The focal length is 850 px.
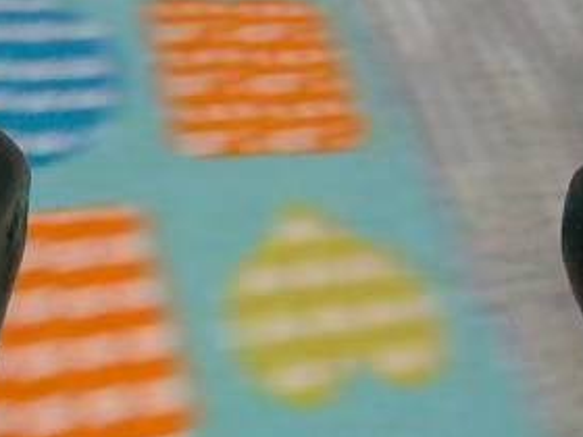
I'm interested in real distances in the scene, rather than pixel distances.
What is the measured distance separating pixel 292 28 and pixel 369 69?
2.57 inches

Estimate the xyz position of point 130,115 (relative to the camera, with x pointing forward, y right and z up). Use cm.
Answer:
(53.6, -10.3, 6.6)

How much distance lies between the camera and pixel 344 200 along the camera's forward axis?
1.815 ft

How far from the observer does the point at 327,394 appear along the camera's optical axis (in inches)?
18.69

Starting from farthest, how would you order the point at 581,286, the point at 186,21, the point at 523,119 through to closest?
the point at 523,119, the point at 186,21, the point at 581,286

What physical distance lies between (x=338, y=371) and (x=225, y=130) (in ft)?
0.565

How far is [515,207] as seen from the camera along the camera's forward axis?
607 mm

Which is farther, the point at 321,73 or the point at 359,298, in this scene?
the point at 321,73

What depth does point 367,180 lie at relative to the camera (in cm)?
56.9

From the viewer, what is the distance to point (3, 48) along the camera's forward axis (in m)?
0.532

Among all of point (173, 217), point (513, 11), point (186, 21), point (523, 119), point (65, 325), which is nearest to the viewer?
point (65, 325)

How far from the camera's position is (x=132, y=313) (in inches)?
18.25

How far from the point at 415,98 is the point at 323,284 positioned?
19.1 cm

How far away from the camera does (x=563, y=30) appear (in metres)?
0.740

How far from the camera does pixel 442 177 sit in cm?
60.0

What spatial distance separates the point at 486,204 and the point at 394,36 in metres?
0.159

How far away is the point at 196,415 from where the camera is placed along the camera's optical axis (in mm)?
445

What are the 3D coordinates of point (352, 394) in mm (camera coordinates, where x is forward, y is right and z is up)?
(480, 33, -95)

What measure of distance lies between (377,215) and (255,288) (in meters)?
0.105

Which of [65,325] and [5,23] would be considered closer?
[65,325]

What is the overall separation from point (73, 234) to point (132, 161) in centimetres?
6.4

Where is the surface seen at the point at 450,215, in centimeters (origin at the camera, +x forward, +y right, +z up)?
(58.1, 10.7, 0.3)

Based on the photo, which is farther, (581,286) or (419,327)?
(419,327)
